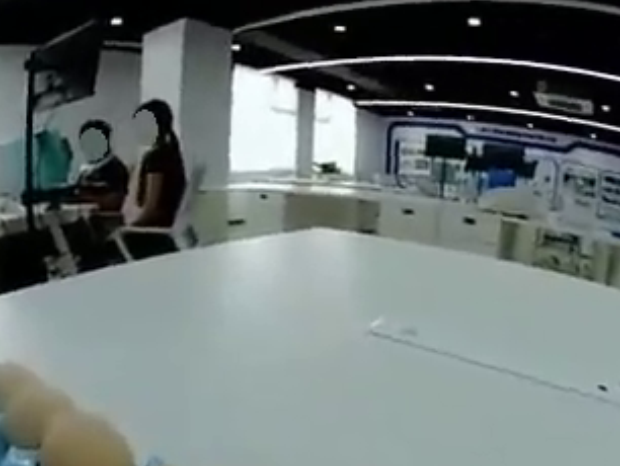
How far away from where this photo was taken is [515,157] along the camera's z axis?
5095 millimetres

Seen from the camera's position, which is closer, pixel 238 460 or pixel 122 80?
pixel 238 460

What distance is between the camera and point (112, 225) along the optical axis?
7.118ft

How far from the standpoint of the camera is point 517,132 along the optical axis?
21.107ft

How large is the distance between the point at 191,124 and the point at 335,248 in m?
3.854

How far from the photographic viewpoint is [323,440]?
0.765 feet

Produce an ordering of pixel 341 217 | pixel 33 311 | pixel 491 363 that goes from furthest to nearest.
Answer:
1. pixel 341 217
2. pixel 33 311
3. pixel 491 363

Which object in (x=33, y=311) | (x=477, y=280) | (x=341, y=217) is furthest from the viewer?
(x=341, y=217)

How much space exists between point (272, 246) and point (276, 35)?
16.867 feet

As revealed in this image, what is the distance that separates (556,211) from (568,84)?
12.680 feet

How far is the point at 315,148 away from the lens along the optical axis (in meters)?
6.144

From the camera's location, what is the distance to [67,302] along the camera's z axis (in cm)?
46.9

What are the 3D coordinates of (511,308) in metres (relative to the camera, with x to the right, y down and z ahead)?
(0.279, 0.092, 0.538)

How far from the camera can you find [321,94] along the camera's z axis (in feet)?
20.018

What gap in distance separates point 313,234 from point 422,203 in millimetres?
1788

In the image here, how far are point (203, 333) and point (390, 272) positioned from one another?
0.388 metres

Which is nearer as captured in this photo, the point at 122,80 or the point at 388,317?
the point at 388,317

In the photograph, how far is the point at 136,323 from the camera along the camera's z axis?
0.410 meters

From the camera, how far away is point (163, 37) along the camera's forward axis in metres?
4.160

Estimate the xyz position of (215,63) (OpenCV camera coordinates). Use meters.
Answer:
(-1.001, -1.954, 4.499)

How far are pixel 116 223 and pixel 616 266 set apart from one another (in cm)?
293.6

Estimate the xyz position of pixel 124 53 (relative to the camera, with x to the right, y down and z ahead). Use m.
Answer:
(-2.238, -2.407, 4.764)

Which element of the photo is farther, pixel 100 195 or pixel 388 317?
pixel 100 195
